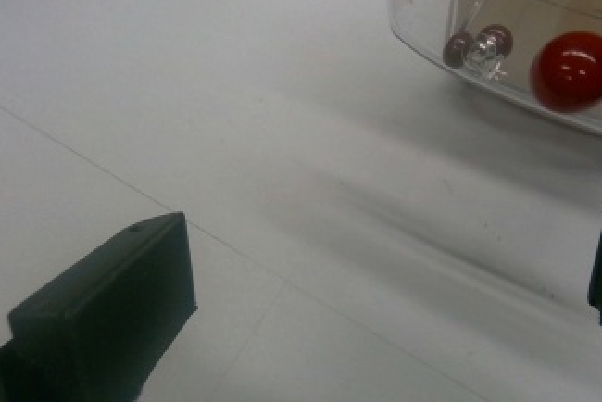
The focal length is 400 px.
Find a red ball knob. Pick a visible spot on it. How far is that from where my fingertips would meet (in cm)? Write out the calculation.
Where the fingertips would meet: pixel (384, 232), depth ≈ 11.2 cm
Red ball knob: pixel (575, 63), depth ≈ 8.3 cm
Ahead = object depth - fingertip depth = 8.3 - 11.2 = -2.9 cm
Right of the fingertips ≈ 3.7 cm
Down from the fingertips ≈ -3.7 cm
Straight-line distance = √(ahead² + right² + down²) = √((-2.9)² + 3.7² + (-3.7)²) = 6.0 cm
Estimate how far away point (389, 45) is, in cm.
26.3
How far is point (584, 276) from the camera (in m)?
0.188
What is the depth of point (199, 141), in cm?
24.5
